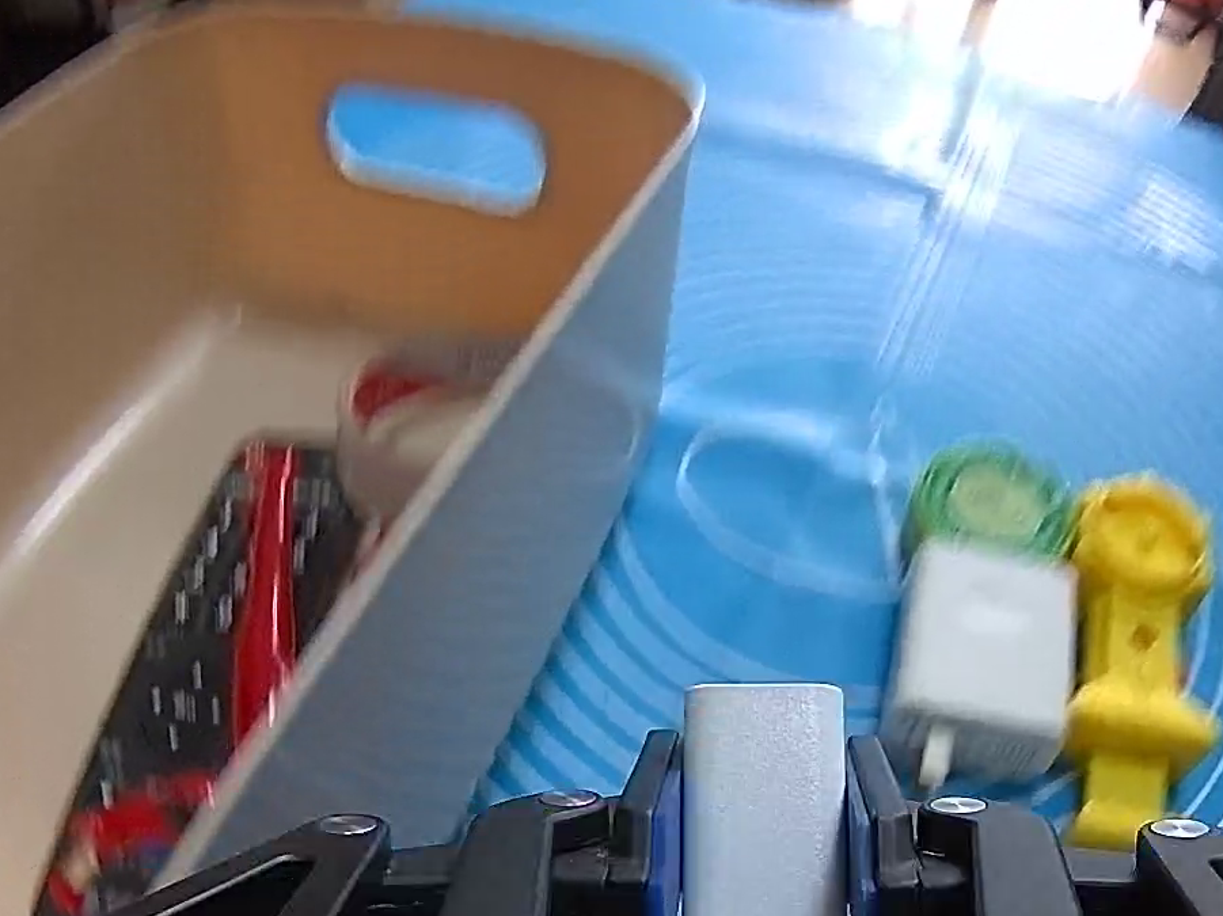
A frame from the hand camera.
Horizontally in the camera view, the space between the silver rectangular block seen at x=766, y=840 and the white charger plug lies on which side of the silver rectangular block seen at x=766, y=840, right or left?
right
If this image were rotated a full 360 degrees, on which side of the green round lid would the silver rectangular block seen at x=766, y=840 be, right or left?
left
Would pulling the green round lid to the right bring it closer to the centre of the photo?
no
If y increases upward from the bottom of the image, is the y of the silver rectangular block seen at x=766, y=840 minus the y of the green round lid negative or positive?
negative
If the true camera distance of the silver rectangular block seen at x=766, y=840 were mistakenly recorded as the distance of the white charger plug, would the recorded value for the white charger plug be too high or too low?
too low
